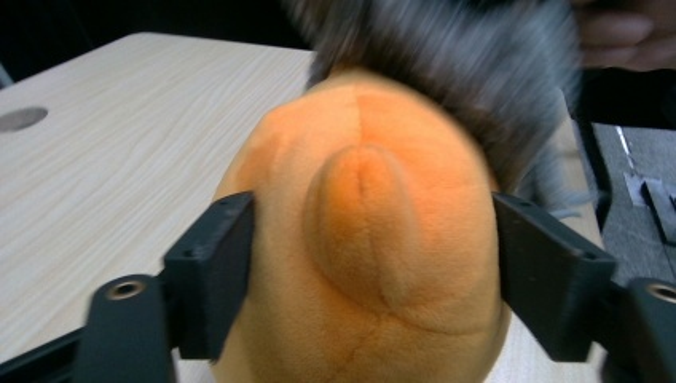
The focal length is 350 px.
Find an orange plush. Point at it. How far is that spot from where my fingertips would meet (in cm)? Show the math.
Where the fingertips would meet: pixel (367, 214), depth ≈ 11.4 cm
Orange plush: pixel (373, 307), depth ≈ 7.6 cm
Ahead = object depth - fingertip depth = 7.6 - 11.4 = -3.8 cm
Right of the fingertips ≈ -0.2 cm
Down from the fingertips ≈ 1.8 cm
Distance = sqrt(ahead^2 + right^2 + down^2) = sqrt((-3.8)^2 + (-0.2)^2 + 1.8^2) = 4.2 cm
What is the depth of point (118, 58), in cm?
45.7
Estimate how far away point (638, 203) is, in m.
1.13
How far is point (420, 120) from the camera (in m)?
0.10
